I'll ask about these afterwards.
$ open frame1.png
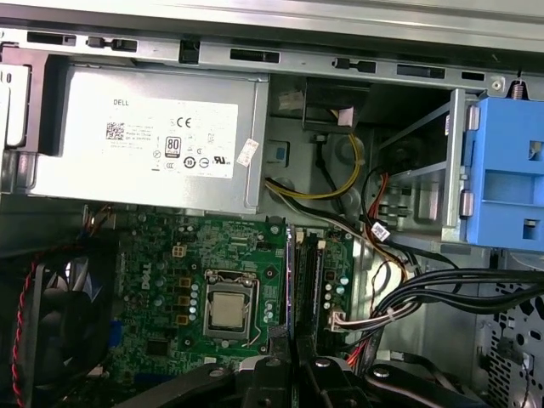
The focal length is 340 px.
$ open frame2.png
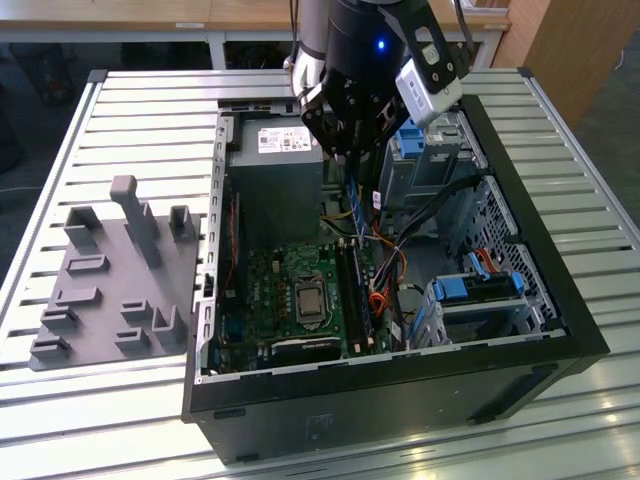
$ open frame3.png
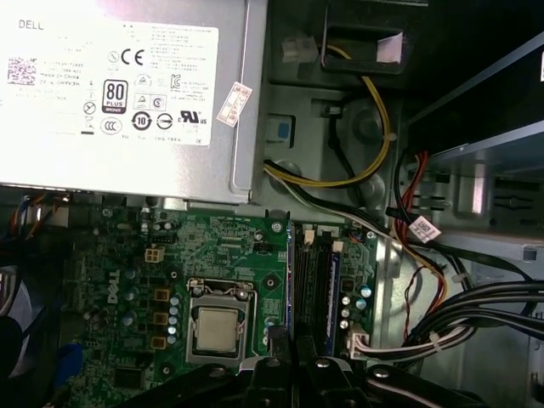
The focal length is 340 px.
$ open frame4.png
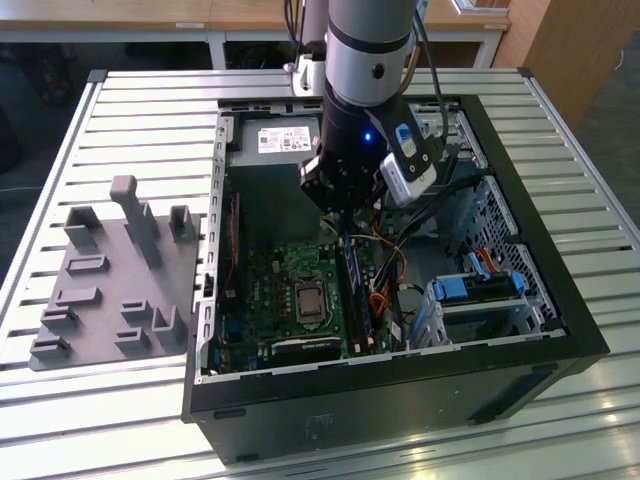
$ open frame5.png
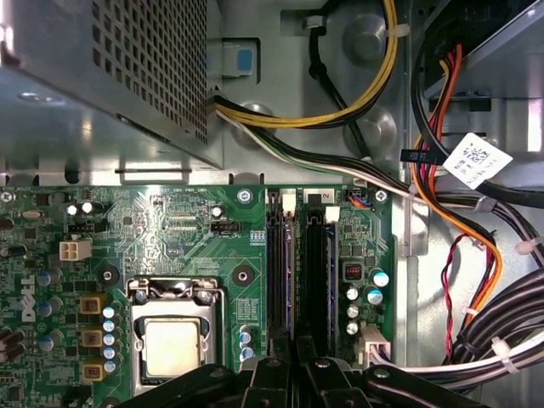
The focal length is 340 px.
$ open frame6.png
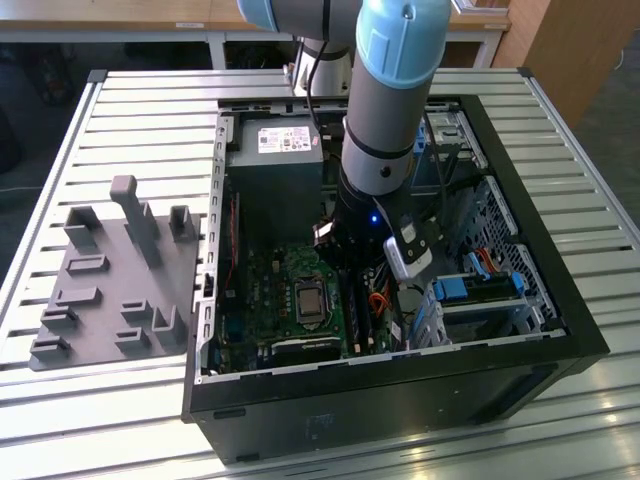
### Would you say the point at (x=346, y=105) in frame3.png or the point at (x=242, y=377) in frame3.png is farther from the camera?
Farther: the point at (x=346, y=105) in frame3.png

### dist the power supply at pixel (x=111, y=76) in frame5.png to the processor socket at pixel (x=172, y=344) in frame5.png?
0.151 metres or so.

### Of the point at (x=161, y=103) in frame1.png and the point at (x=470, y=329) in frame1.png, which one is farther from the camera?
The farther one is the point at (x=470, y=329) in frame1.png.

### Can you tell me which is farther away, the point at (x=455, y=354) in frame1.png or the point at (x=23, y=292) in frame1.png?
The point at (x=455, y=354) in frame1.png, it's more distant.

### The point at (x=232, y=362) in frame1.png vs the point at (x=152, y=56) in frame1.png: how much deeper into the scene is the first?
Something like 0.145 metres.

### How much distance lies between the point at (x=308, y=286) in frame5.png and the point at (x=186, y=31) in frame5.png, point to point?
Roughly 0.126 metres.

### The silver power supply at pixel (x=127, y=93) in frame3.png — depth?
The depth is 0.119 metres.

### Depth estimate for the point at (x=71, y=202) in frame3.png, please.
Roughly 0.240 metres.

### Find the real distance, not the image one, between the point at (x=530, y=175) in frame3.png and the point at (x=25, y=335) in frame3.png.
Close to 0.346 metres.

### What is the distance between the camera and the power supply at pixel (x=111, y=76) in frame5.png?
0.066 metres from the camera.

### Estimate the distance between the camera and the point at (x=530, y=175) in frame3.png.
It's roughly 0.240 metres from the lens.

